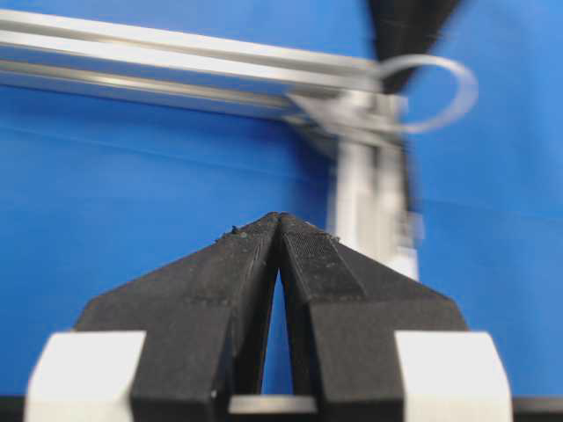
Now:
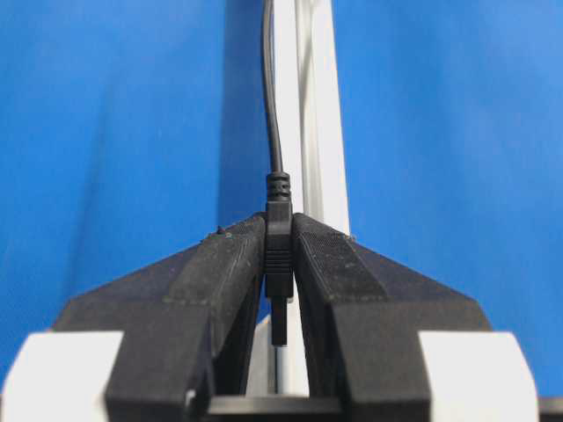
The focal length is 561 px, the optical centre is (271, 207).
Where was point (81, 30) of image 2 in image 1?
[112, 264]
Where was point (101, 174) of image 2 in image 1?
out of view
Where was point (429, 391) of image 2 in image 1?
on the gripper
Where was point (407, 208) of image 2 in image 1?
out of view
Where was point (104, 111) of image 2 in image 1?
hidden
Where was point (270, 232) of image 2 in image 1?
moved
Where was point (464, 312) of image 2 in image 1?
on the gripper
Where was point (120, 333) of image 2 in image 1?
on the gripper
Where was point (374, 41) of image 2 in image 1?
[466, 285]
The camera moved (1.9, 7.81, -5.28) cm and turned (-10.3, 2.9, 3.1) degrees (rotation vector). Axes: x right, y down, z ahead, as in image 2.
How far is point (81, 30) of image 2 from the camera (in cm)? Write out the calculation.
Same point in image 1: (112, 264)
Lens distortion: small
Without the rotation = (112, 264) rotated by (10.3, -2.9, -3.1) degrees = (82, 172)
Shift in y = 172 - 30 = 142 px
Pixels from centre = 172 - 207 = -35 px
Depth = (focal length × move down - pixels from centre × move ahead) / shift = (561 × 7.81 - (-35) × (-5.28)) / 142 = (4381.41 - 184.8) / 142 = 4196.61 / 142 = 29.6 cm
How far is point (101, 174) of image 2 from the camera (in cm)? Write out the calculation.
Same point in image 1: out of view, so can't triangulate
Depth by eye ≈ 25.3 cm
